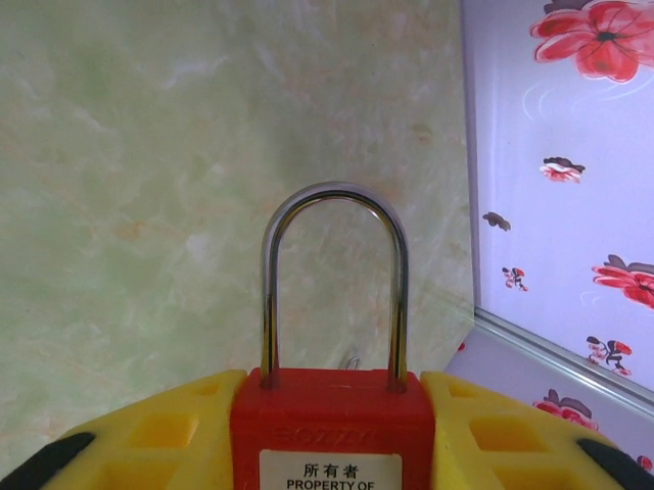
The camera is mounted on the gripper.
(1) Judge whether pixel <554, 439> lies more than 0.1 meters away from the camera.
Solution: nope
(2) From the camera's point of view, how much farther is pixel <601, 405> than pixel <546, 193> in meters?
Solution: 0.203 meters
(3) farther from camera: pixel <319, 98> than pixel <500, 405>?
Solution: yep
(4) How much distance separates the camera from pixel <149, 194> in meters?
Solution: 0.210 meters
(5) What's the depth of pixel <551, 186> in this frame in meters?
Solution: 0.481 meters
